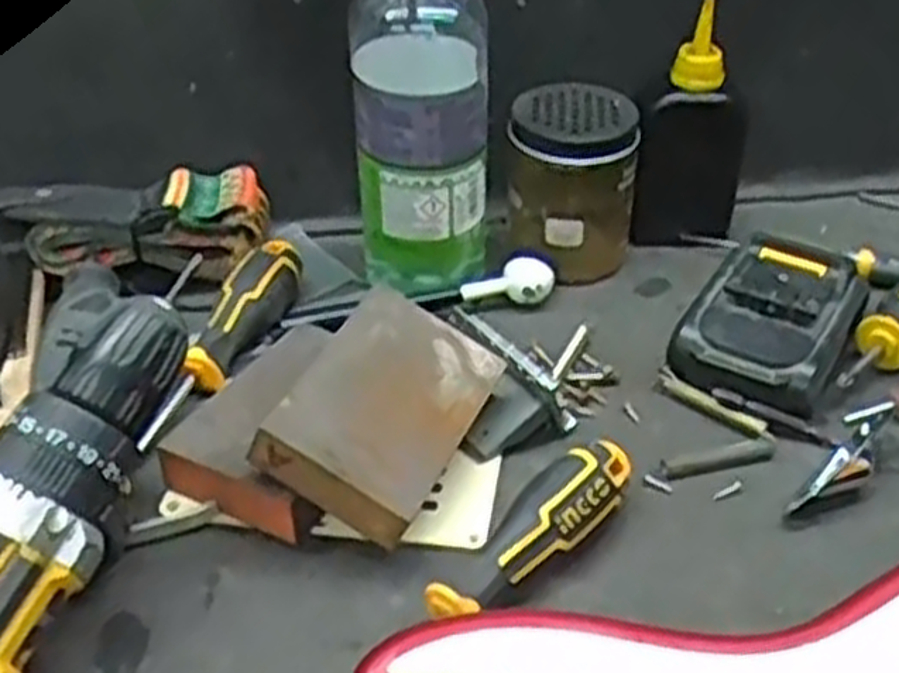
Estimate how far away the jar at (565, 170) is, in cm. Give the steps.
Opposite edges: (573, 81), (573, 284)
Actual size ≈ 11.1 cm
Apparent size = 284 - 81 = 203 px
Focal length ≈ 1110 px
Distance = focal length × actual size / apparent size = 1110 × 11.1 / 203 = 60.7 cm
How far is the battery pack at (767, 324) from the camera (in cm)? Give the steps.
Opposite edges: (803, 242), (737, 394)
Actual size ≈ 8.2 cm
Apparent size = √((803 - 737)² + (394 - 242)²) = 166 px
Distance = focal length × actual size / apparent size = 1110 × 8.2 / 166 = 54.8 cm
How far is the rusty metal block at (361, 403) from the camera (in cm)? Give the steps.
Opposite edges: (435, 316), (315, 505)
Actual size ≈ 9.4 cm
Apparent size = √((435 - 315)² + (505 - 316)²) = 224 px
Distance = focal length × actual size / apparent size = 1110 × 9.4 / 224 = 46.6 cm
